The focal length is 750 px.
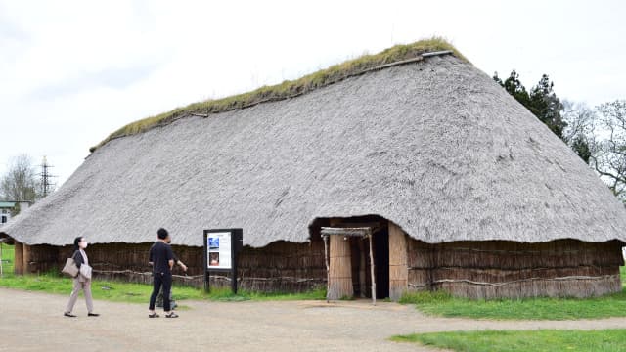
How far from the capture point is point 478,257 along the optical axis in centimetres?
1739

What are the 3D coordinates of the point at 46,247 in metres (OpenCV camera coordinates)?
(-11.77, 3.17, 33.28)

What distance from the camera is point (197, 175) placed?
85.9ft

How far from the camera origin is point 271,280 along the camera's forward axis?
67.9 ft

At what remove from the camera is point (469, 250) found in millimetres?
17312

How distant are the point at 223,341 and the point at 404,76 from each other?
42.7ft

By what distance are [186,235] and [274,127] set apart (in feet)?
16.4

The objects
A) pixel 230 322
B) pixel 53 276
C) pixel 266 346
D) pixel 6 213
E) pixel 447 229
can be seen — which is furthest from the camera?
pixel 6 213

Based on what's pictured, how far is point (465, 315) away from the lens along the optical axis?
1394 cm

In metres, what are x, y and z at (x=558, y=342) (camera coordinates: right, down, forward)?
(3.30, 2.24, 10.12)

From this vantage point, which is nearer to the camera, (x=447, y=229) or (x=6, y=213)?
(x=447, y=229)

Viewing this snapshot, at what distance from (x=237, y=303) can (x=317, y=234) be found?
259 cm

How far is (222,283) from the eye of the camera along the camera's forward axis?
22.0 m

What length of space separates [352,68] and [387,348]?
15694mm

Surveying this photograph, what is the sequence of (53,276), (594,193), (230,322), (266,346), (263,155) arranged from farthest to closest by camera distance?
(53,276)
(263,155)
(594,193)
(230,322)
(266,346)

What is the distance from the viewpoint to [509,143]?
62.5 feet

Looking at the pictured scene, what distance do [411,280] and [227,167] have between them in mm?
9844

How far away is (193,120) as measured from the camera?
32156mm

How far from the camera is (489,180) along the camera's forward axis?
58.0 feet

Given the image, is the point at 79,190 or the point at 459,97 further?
the point at 79,190

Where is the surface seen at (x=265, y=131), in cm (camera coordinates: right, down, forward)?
(-161, -151, 2552)

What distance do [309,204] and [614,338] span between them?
9719 mm

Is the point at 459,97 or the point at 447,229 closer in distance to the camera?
the point at 447,229
